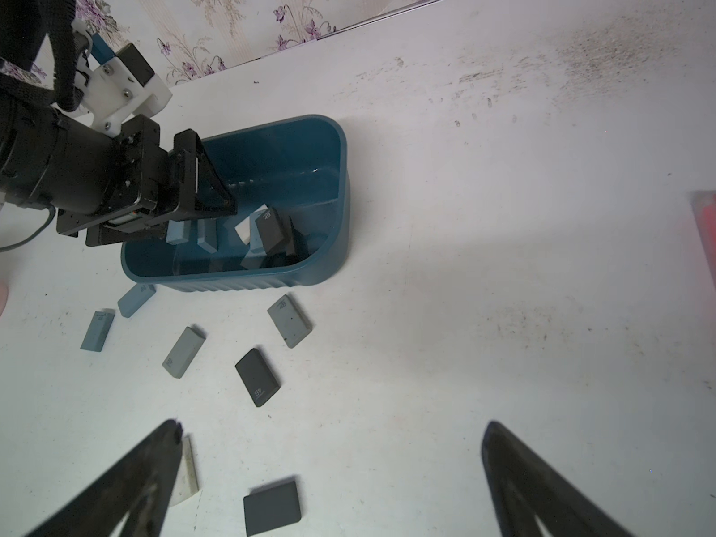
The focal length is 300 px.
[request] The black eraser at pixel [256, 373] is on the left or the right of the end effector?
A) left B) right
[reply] A
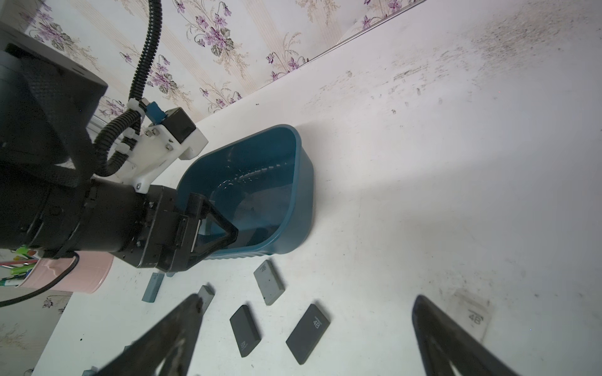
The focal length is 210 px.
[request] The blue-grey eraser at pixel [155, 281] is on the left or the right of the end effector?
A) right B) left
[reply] B
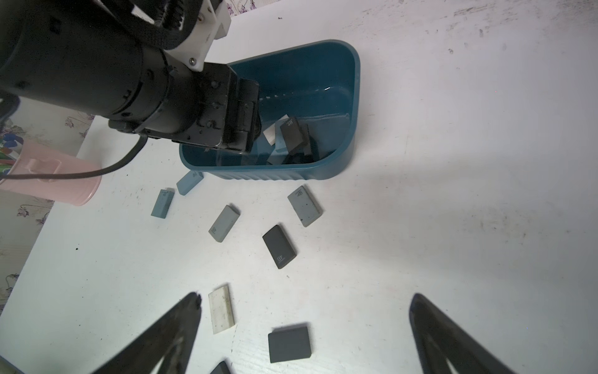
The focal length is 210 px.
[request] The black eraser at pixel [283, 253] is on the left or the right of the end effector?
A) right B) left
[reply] B
